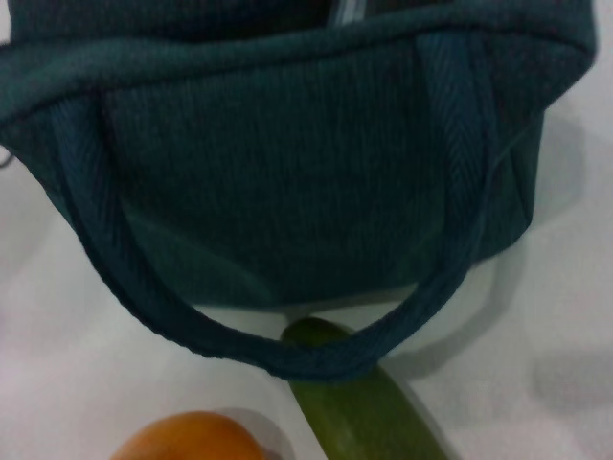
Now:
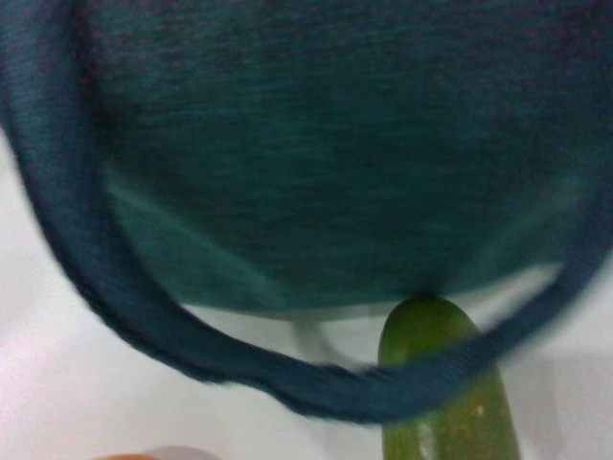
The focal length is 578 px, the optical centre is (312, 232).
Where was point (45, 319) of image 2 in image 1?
[109, 315]
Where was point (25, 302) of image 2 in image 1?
[92, 302]
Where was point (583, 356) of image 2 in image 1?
[549, 319]
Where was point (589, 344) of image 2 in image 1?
[554, 310]
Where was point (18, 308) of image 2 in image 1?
[87, 307]
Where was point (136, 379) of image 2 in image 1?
[187, 359]
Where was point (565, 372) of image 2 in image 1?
[535, 333]
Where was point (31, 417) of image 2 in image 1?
[104, 393]
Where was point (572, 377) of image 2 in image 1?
[540, 337]
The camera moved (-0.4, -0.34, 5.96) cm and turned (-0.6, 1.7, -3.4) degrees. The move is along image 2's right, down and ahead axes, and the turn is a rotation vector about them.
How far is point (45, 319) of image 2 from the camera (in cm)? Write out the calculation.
In image 1: (109, 315)
Lens distortion: small
Without the rotation = (109, 315) rotated by (0.6, -1.7, 3.4) degrees = (85, 297)
Shift in x = 85 − 45 = 40 px
Pixels from centre = 85 − 312 = -227 px
Depth = (focal length × move right − pixels from centre × move ahead) / shift = (578 × (-0.4) − (-227) × 5.96) / 40 = (-231.2 − (-1352.92)) / 40 = 1121.72 / 40 = 28.0 cm
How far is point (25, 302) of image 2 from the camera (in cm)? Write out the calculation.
In image 1: (92, 302)
Lens distortion: small
Without the rotation = (92, 302) rotated by (0.6, -1.7, 3.4) degrees = (69, 283)
Shift in x = 69 − 25 = 44 px
Pixels from centre = 69 − 312 = -243 px
Depth = (focal length × move right − pixels from centre × move ahead) / shift = (578 × (-0.4) − (-243) × 5.96) / 44 = (-231.2 − (-1448.28)) / 44 = 1217.08 / 44 = 27.7 cm
